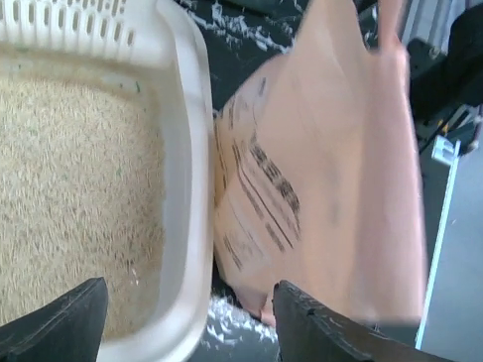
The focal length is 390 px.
Under 200 mm from my fingertips to the litter box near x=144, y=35? True or false?
false
